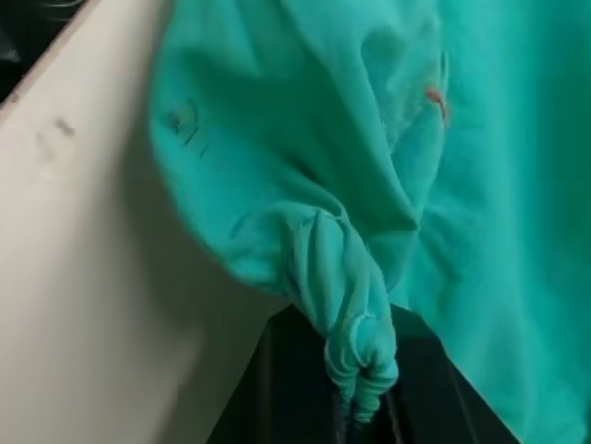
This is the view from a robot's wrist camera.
> I need to know which is nearer the camera, point <32, 167> or point <569, 117>.
A: point <569, 117>
B: point <32, 167>
B
> the depth at point <77, 145>?
A: 0.65 m
B: 0.09 m
C: 0.34 m
D: 0.18 m
B
> Can you tell how far point <233, 268> is from the camera?
A: 0.14 m
B: 0.09 m
B
> the depth at point <159, 425>?
A: 0.15 m
B: 0.10 m
B
> Please report the distance between the lens and point <172, 90>.
A: 0.09 m
B: 0.19 m
A
> Judging from the image, how far is point <149, 415> from point <172, 90>?
A: 0.08 m
B: 0.12 m
C: 0.05 m
C
> How far is point <149, 415> from me, looking through this camera?
A: 0.17 m
B: 0.03 m
C: 0.10 m
D: 0.06 m
C
